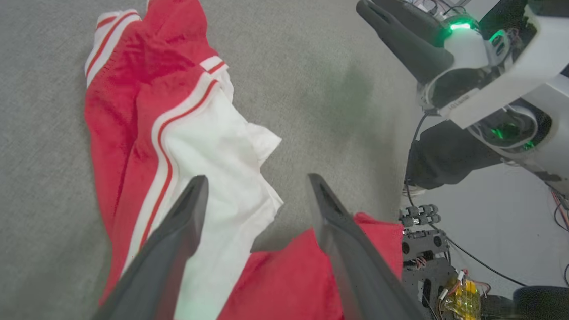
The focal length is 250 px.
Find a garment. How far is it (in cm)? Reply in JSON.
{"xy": [170, 131], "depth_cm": 15.9}
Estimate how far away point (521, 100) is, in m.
0.181
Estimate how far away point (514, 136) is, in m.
0.197
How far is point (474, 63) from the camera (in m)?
0.176
